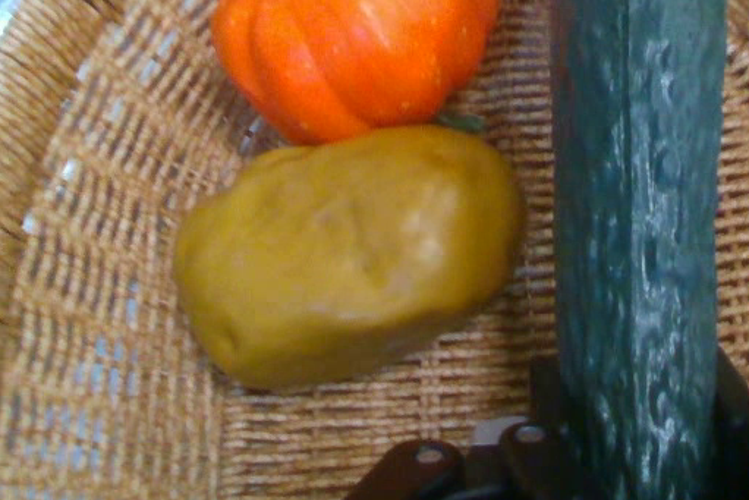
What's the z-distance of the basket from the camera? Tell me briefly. About 23.7cm from the camera.
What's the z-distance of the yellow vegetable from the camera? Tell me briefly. About 21.1cm from the camera.
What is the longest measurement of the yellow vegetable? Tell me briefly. Around 8.8cm long.
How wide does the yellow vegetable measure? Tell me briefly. Maybe 6.0cm.
